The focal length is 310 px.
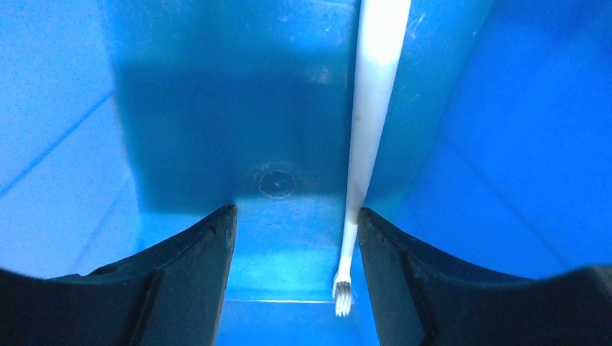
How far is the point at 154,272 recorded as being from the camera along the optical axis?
71mm

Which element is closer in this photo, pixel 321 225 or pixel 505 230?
pixel 505 230

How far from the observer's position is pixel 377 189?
0.497 ft

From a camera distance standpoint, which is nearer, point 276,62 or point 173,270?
point 173,270

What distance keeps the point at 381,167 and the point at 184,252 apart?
9.3 cm

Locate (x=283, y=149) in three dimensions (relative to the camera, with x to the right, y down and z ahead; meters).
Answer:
(-0.007, -0.011, 0.134)

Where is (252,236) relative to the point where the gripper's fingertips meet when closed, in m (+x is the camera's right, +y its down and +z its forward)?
(-0.023, 0.014, 0.014)

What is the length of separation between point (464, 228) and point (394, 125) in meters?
0.05

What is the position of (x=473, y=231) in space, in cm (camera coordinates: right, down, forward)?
(6.0, 1.9, 10.7)

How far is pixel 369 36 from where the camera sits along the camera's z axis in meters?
0.10

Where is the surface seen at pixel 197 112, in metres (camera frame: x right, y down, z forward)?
(-0.040, -0.024, 0.120)

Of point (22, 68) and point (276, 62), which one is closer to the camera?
point (22, 68)

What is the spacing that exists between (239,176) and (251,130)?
2.4cm

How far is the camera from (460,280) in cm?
6.2

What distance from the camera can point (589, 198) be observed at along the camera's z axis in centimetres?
7.2

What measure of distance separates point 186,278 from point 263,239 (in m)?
0.08

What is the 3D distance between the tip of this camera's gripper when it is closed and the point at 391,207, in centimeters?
5.0

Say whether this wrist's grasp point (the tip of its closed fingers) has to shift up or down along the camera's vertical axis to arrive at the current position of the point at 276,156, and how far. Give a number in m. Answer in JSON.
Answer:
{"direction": "up", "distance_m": 0.026}

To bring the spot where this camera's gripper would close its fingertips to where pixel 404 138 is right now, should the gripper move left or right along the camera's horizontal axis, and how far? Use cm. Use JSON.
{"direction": "right", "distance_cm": 4.7}

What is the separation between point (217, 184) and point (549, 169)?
120mm

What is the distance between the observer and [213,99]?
118 mm

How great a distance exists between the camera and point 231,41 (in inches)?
4.17

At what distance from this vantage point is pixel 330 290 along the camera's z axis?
0.20m

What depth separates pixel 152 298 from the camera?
67 millimetres

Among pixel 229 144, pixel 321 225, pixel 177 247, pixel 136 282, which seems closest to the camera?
pixel 136 282

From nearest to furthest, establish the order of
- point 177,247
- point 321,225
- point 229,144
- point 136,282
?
1. point 136,282
2. point 177,247
3. point 229,144
4. point 321,225

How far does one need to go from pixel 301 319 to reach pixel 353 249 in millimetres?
61
